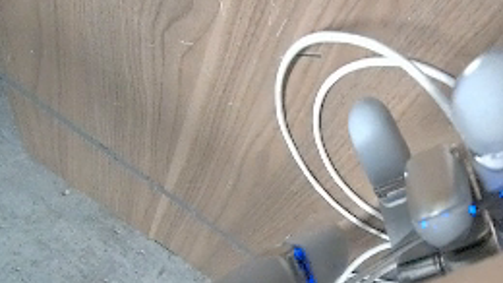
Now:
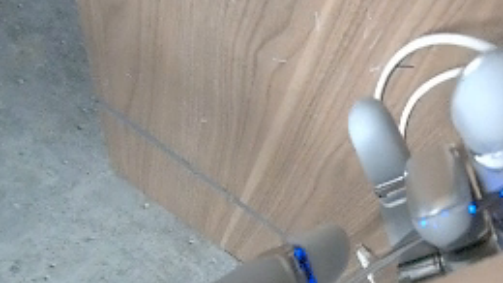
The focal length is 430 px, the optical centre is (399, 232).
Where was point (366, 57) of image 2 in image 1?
[274, 44]
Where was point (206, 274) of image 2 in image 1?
[133, 266]
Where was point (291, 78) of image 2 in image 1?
[201, 62]
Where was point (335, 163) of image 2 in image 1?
[256, 153]
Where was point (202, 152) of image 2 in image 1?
[119, 137]
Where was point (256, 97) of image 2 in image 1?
[168, 81]
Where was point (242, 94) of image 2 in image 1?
[154, 77]
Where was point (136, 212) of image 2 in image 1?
[54, 199]
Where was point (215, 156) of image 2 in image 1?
[134, 141]
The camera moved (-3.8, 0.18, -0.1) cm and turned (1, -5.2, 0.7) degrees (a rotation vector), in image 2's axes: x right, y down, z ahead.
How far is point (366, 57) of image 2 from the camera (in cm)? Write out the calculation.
Same point in image 1: (274, 44)
Lens distortion: small, but non-square pixels can throw off triangulation
Depth by eye ≈ 31.5 cm
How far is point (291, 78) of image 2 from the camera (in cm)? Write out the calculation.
Same point in image 1: (201, 62)
Lens distortion: small, but non-square pixels can throw off triangulation
Depth by eye ≈ 36.8 cm
